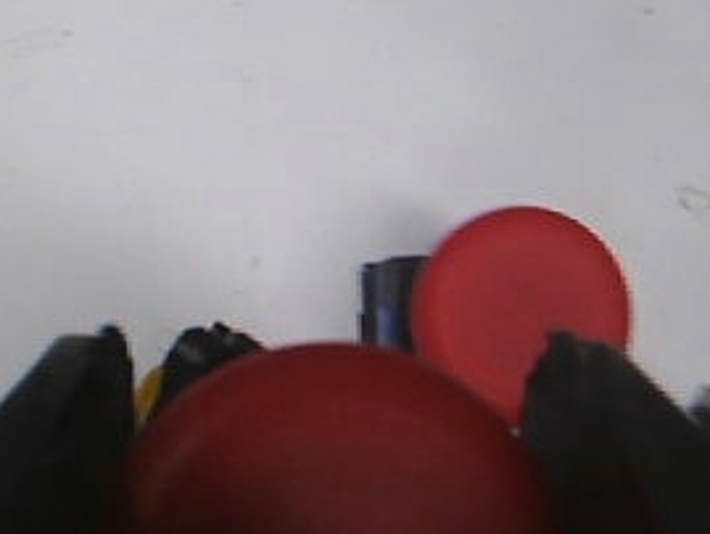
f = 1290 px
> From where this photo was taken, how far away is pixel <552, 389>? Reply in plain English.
I'd estimate 0.121 m.
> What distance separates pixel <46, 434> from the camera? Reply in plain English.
It's roughly 0.102 m from the lens.
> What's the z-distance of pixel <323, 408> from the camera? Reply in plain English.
0.108 m from the camera.
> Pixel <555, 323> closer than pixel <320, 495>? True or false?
False
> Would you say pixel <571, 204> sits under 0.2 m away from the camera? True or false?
False
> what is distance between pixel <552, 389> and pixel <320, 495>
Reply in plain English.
I get 0.027 m.
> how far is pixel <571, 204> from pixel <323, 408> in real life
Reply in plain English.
I get 0.202 m.
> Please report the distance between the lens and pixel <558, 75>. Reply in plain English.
It's roughly 0.303 m from the lens.
